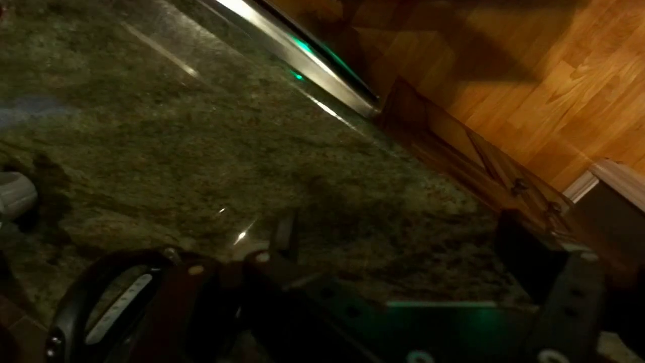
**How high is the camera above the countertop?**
0.402 m.

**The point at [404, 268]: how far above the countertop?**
0.000 m.

